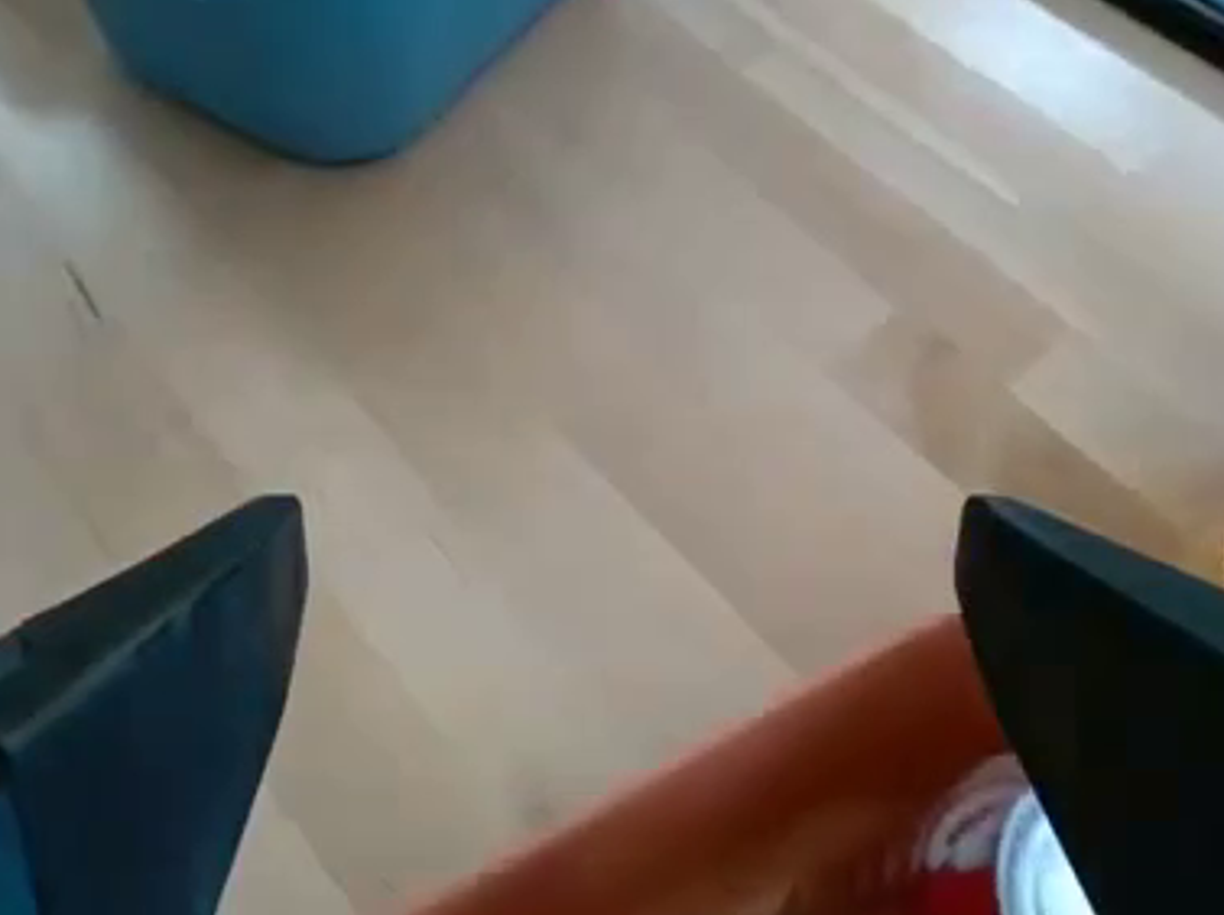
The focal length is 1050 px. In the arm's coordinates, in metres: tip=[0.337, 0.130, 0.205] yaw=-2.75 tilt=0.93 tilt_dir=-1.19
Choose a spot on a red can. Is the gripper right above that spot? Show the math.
Red can: at (995, 871)
Spot straight below the gripper: (583, 855)
Gap right in the picture: about 0.069 m
Gap up in the picture: about -0.017 m
Picture right, in the arm's axes = (cos(yaw), sin(yaw)) = (cos(-2.75), sin(-2.75)) = (-0.924, -0.382)
Picture up, in the arm's axes = (-sin(yaw), cos(yaw)) = (0.382, -0.924)
Move = gap right * picture right + gap up * picture up = 0.069 * (-0.924, -0.382) + (-0.017) * (0.382, -0.924) = (-0.070, -0.011) m
Goal = tip + move = (0.337, 0.130) + (-0.070, -0.011) = (0.267, 0.119) m
Distance to move = sqrt((-0.070)^2 + (-0.011)^2) = 0.071 m
Lined up (within 0.02 m)? 0.071 >= 0.02, so no
